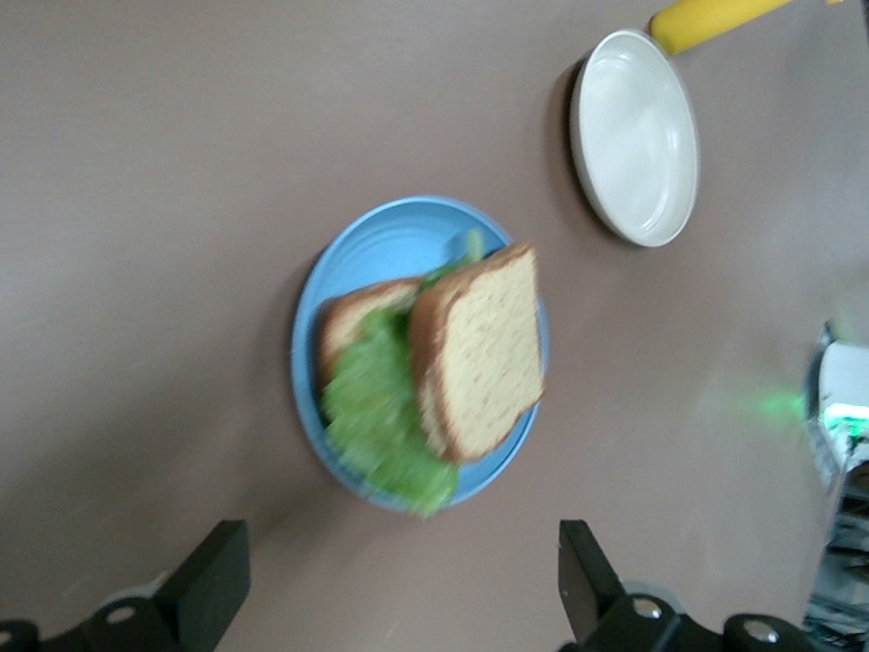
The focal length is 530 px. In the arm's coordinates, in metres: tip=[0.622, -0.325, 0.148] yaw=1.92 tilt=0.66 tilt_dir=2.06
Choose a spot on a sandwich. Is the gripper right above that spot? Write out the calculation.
Sandwich: pixel (475, 353)
Going straight down, the gripper lands at: (244, 445)
Gap right in the image ≈ 0.108 m
Gap up in the image ≈ 0.048 m
Image right, in the arm's axes = (cos(yaw), sin(yaw)) = (cos(1.92), sin(1.92)) = (-0.342, 0.940)
Image up, in the arm's axes = (-sin(yaw), cos(yaw)) = (-0.940, -0.342)
Move = gap right × image right + gap up × image up = 0.108 × (-0.342, 0.940) + 0.048 × (-0.940, -0.342) = (-0.082, 0.085) m
Goal = tip + move = (0.622, -0.325) + (-0.082, 0.085) = (0.540, -0.240) m
Distance to move = √((-0.082)² + 0.085²) = 0.118 m
Lined up (within 0.02 m)? 0.118 ≥ 0.02, so no
